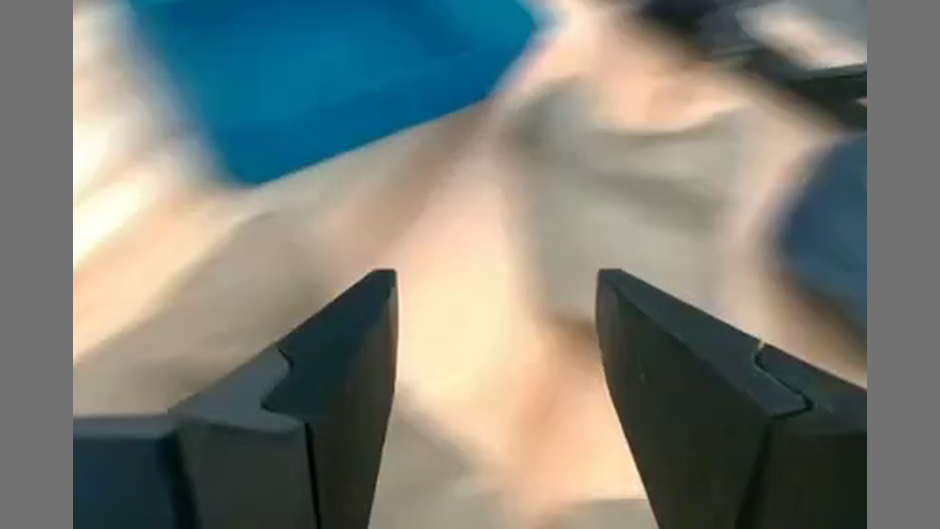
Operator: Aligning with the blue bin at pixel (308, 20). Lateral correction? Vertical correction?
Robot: 113 mm left; 23 mm up
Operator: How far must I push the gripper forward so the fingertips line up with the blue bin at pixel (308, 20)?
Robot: 376 mm
